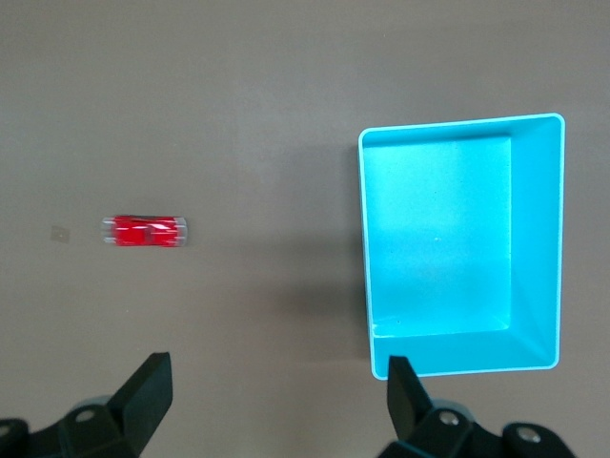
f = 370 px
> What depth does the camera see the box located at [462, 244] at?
approx. 54.9 cm
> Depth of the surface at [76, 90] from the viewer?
approx. 53.0 cm
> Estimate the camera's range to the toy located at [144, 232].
approx. 55.1 cm
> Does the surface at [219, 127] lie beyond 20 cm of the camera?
yep
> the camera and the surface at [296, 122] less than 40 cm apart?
nope
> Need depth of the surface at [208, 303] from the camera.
approx. 57.2 cm
